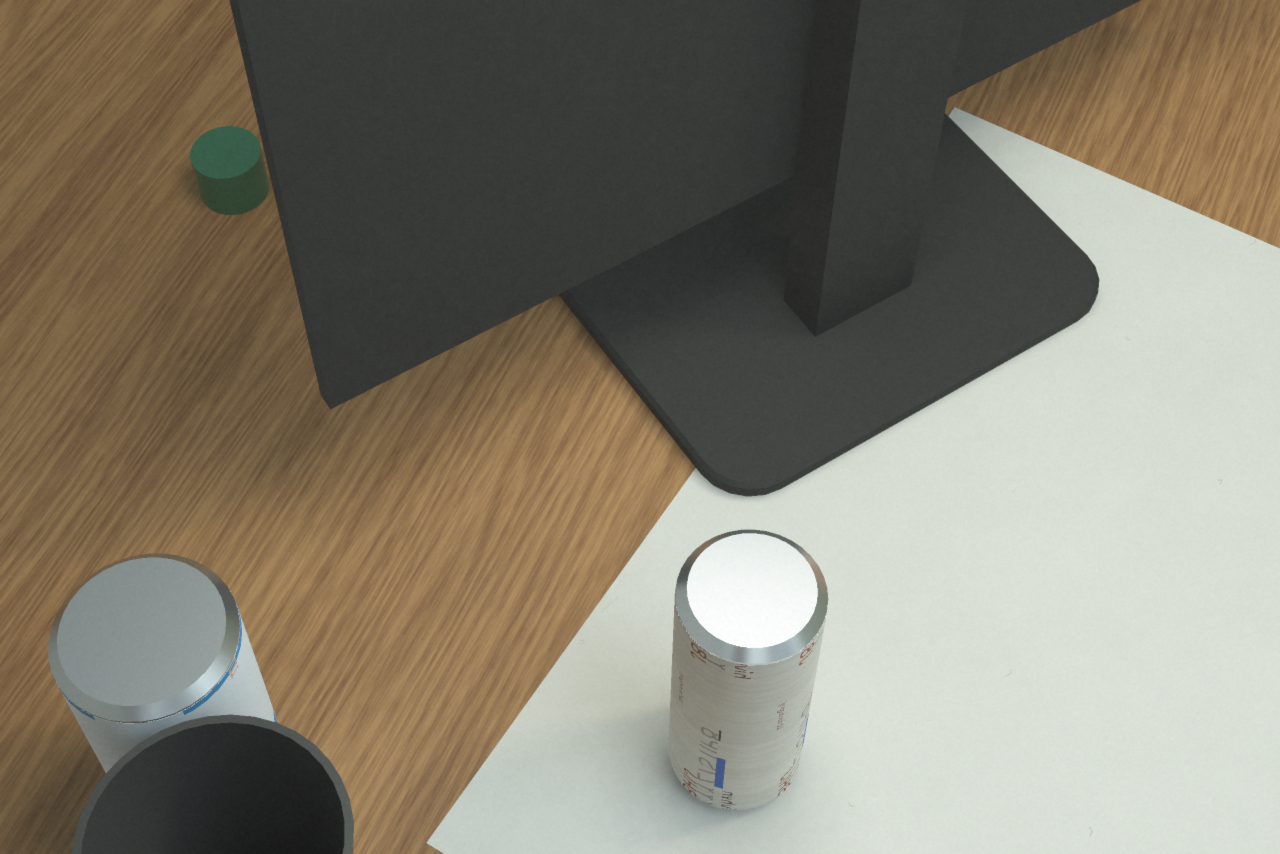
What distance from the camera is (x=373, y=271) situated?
700mm

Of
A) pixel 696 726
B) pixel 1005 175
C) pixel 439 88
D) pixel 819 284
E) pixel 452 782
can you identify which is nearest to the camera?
pixel 439 88

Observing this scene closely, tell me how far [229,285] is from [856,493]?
310 millimetres

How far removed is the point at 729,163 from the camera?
78.2 cm

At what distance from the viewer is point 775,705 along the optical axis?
679 millimetres

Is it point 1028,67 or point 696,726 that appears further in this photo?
point 1028,67

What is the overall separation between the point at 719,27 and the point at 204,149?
12.33 inches

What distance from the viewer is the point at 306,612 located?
806 mm

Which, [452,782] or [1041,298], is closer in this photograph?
[452,782]

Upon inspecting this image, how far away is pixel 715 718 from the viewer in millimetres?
689

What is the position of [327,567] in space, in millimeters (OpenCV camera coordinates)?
(-133, 60, 818)

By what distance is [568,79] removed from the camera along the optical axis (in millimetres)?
684

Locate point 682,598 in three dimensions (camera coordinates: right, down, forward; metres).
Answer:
(0.015, 0.059, 0.659)

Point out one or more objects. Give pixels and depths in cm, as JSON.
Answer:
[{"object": "monitor", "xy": [640, 143], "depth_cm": 73.7}]

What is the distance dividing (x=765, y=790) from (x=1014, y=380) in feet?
0.795

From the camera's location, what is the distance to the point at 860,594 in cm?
81.1

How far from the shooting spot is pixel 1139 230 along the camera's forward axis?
0.924m

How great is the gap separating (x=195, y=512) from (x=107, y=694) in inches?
7.54
